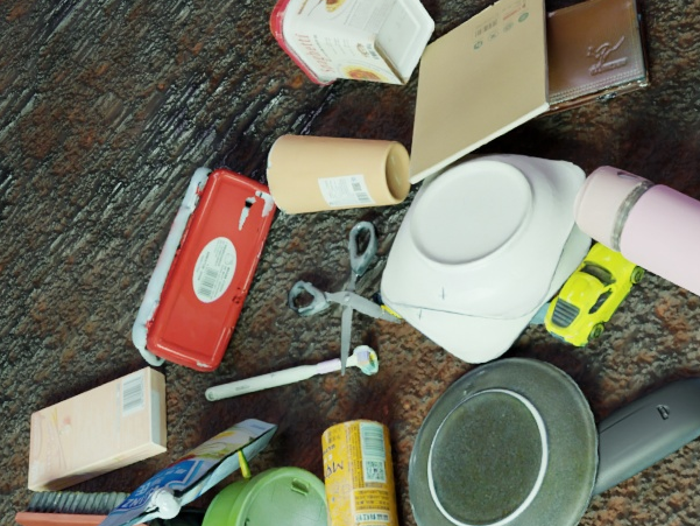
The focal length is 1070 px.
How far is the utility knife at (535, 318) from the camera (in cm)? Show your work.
Edge pixels: (381, 305), (546, 313)
Real size across the view ≈ 14.4 cm
Size in pixels = sqrt((546 - 381)^2 + (313 - 305)^2) = 165 px
Depth = focal length * real size / size in pixels = 1070 * 14.4 / 165 = 93.4 cm
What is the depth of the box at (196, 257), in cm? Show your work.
Edge pixels: (230, 170), (158, 366)
Real size across the view ≈ 21.0 cm
Size in pixels = sqrt((230 - 158)^2 + (366 - 170)^2) = 209 px
Depth = focal length * real size / size in pixels = 1070 * 21.0 / 209 = 107.5 cm
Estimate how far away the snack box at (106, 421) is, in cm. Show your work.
Edge pixels: (28, 455), (166, 406)
Real size across the view ≈ 14.7 cm
Size in pixels = sqrt((166 - 28)^2 + (455 - 406)^2) = 146 px
Depth = focal length * real size / size in pixels = 1070 * 14.7 / 146 = 107.7 cm
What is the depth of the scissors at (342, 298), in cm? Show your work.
Edge pixels: (288, 305), (376, 228)
Real size across the view ≈ 10.7 cm
Size in pixels = sqrt((376 - 288)^2 + (305 - 228)^2) = 117 px
Depth = focal length * real size / size in pixels = 1070 * 10.7 / 117 = 97.9 cm
